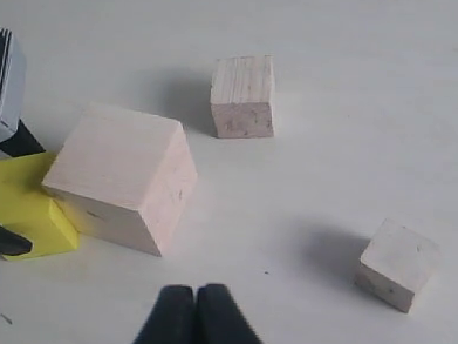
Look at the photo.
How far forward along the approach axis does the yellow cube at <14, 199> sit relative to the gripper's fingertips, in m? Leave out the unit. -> 0.305
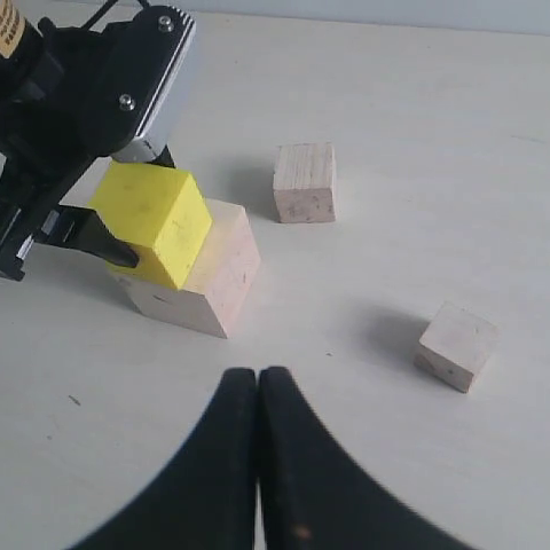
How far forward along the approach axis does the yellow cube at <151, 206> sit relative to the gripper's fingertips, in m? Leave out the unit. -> 0.251
